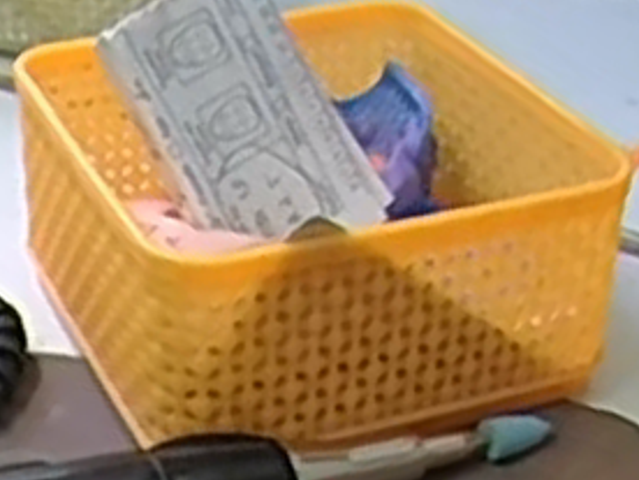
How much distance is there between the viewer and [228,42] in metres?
0.413

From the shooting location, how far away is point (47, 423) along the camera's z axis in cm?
39.4

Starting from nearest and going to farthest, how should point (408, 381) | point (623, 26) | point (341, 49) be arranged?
1. point (408, 381)
2. point (341, 49)
3. point (623, 26)

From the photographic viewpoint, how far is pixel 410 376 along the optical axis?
1.261 feet

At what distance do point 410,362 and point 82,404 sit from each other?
8.5 centimetres

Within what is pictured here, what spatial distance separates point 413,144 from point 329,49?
2.35 inches

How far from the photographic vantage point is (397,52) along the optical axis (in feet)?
1.601

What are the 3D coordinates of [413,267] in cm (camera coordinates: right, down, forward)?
(2.2, 0.6, 36.5)

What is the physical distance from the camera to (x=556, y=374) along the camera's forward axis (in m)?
0.405

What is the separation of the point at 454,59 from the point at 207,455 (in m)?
0.166

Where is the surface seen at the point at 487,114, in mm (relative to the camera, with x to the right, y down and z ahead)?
(48, -36, 451)

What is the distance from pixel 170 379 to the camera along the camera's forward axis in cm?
36.0

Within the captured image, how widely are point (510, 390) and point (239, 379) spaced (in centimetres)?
7.8

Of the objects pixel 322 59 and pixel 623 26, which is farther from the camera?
pixel 623 26

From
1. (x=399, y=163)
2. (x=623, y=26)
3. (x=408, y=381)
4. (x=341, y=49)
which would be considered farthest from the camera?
(x=623, y=26)

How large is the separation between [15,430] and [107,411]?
24 millimetres

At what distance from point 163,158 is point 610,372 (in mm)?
130

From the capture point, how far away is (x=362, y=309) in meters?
0.366

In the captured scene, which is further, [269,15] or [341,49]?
[341,49]

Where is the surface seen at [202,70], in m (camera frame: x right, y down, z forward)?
(-0.031, -0.044, 0.409)

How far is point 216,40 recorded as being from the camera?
411mm

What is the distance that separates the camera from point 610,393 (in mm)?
413

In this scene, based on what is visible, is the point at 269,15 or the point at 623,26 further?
the point at 623,26
